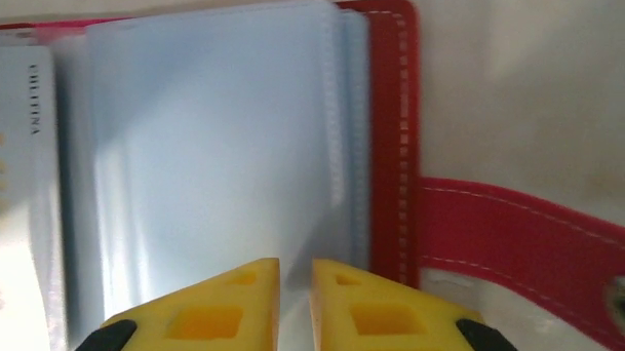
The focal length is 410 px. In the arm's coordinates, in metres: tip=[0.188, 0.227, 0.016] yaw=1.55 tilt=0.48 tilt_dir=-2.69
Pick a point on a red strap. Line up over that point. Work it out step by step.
Red strap: at (512, 236)
Spot straight below the gripper: (299, 278)
Offset right in the image: about 0.047 m
Offset up in the image: about 0.011 m
Image right, in the arm's axes = (cos(yaw), sin(yaw)) = (cos(1.55), sin(1.55)) = (0.021, 1.000)
Image up, in the arm's axes = (-sin(yaw), cos(yaw)) = (-1.000, 0.021)
Move = offset right * image right + offset up * image up = 0.047 * (0.021, 1.000) + 0.011 * (-1.000, 0.021) = (-0.010, 0.047) m
Target = tip + move = (0.188, 0.227) + (-0.010, 0.047) = (0.178, 0.274) m
Length of the move = sqrt((-0.010)^2 + 0.047^2) = 0.048 m
Lined up already (within 0.02 m)? 0.048 >= 0.02, so no
